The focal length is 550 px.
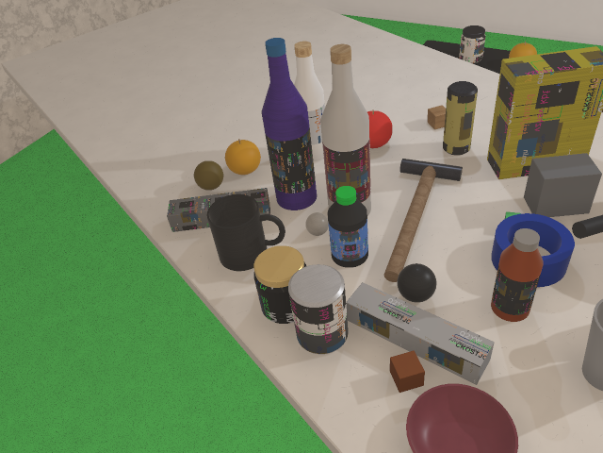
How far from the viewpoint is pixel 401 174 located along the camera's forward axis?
3.406 ft

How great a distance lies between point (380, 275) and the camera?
856 mm

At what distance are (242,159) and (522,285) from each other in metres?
0.56

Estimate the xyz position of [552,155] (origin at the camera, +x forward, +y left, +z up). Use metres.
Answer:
(0.969, -0.445, 0.126)

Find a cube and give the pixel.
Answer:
(436, 117)

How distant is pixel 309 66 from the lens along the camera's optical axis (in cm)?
97.9

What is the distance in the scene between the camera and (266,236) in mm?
949

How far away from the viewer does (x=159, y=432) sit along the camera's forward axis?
154.9 cm

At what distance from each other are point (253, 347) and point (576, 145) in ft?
2.16

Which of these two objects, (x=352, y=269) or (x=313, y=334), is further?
(x=352, y=269)

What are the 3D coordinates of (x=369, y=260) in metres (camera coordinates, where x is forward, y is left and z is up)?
(0.881, -0.110, -0.055)

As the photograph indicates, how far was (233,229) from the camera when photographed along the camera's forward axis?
2.729 feet

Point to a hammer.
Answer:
(416,208)

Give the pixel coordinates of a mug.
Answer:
(243, 237)

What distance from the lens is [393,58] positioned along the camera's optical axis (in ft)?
4.56

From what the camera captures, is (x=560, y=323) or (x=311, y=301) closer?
(x=311, y=301)

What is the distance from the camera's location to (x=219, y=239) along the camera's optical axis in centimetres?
85.6

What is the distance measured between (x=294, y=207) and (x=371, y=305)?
290mm

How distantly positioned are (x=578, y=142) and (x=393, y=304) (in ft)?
1.57

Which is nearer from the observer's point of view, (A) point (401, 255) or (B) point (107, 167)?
(A) point (401, 255)

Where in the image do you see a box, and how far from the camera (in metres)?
(420, 332), 0.719 metres
